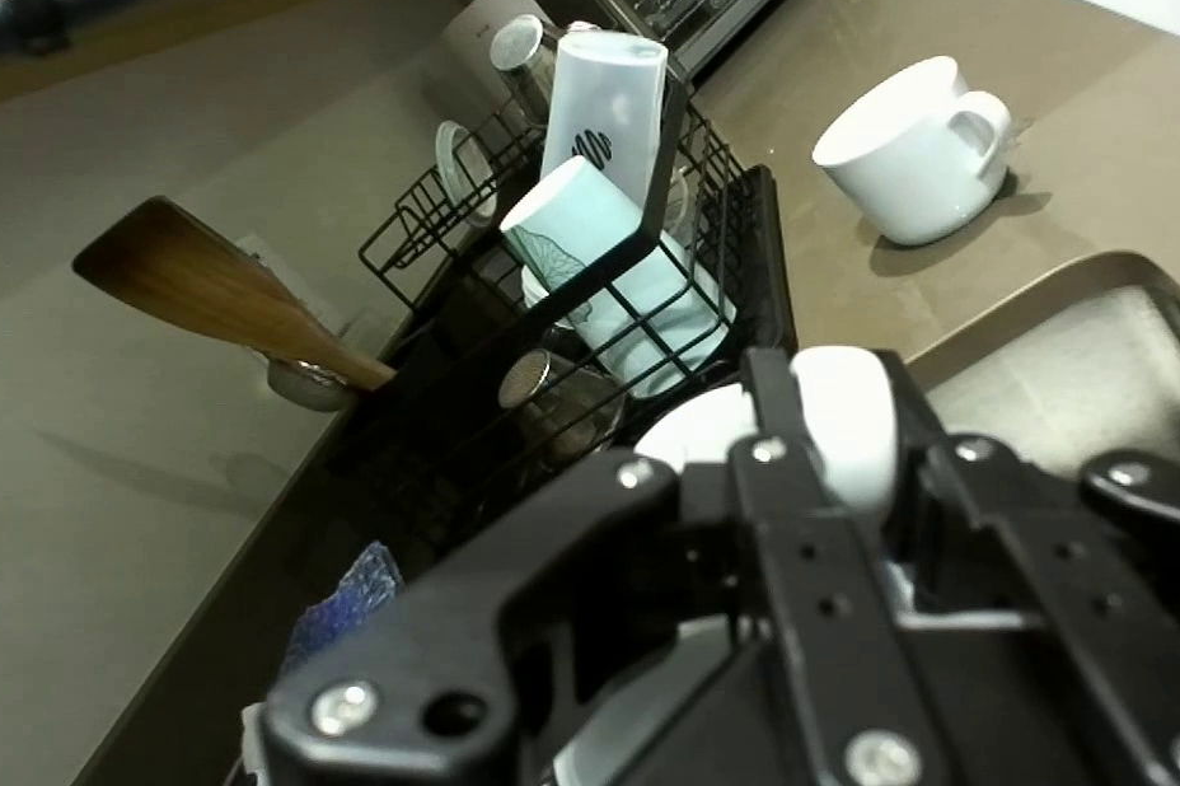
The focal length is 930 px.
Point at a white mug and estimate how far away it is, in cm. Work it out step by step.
Pixel: (911, 148)
Endpoints: (862, 210), (983, 92)
Apparent span = √((983 − 862)² + (210 − 92)²) = 169 px
Physical span ≈ 8.8 cm
Depth = focal length × physical span / apparent span = 930 × 8.8 / 169 = 48.4 cm
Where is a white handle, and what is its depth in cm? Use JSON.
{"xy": [978, 103], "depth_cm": 46.6}
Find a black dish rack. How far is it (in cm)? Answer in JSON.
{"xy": [441, 457], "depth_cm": 59.9}
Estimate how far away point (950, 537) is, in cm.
12.1
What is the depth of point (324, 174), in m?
0.96
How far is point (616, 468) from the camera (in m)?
0.13
